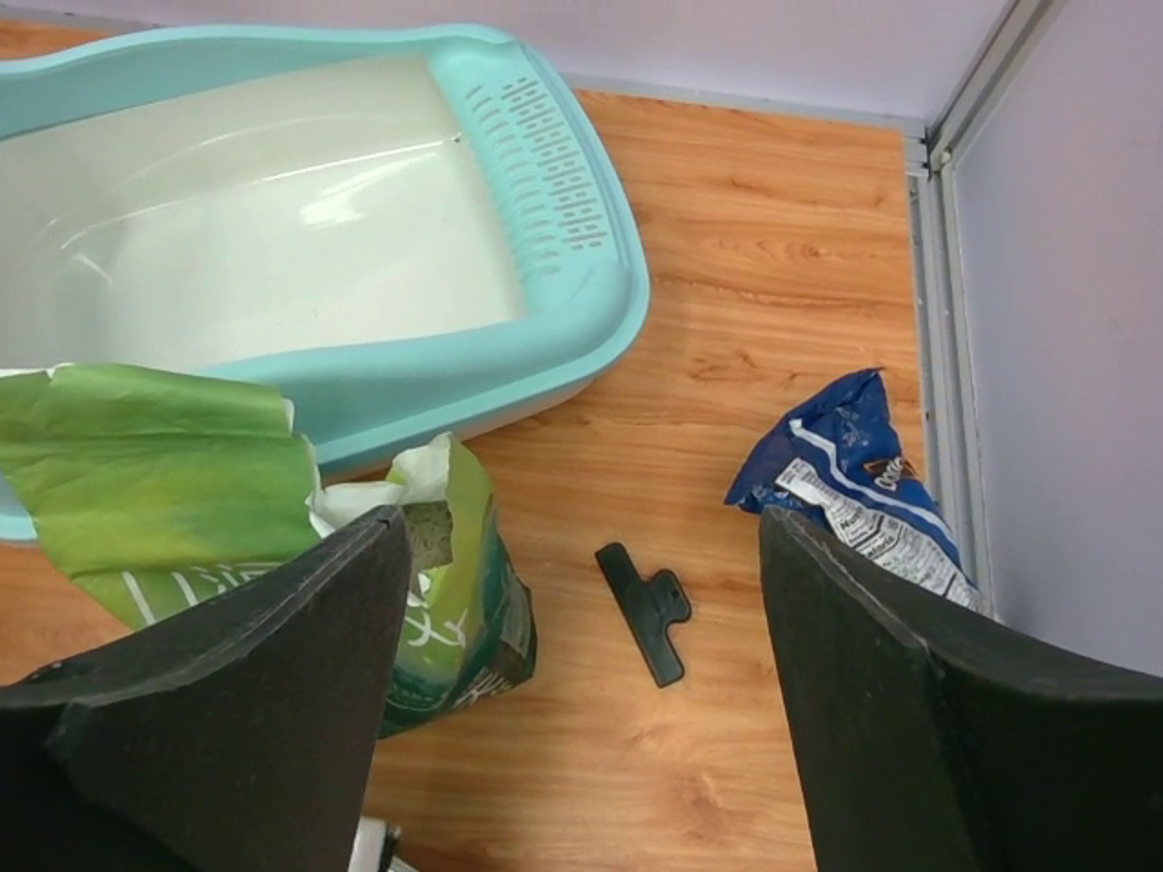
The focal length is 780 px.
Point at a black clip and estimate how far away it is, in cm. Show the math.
Position in the image: (655, 604)
Edge pixels: (628, 620), (683, 593)
Apparent span = sqrt((683 - 628)^2 + (620 - 593)^2) = 61 px
Actual span ≈ 4.2 cm
Depth = focal length * actual span / apparent span = 780 * 4.2 / 61 = 53.7 cm
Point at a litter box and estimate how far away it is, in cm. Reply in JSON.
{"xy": [302, 209], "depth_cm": 65.0}
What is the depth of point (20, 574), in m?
0.524
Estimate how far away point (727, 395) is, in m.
0.608
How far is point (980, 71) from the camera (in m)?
0.684
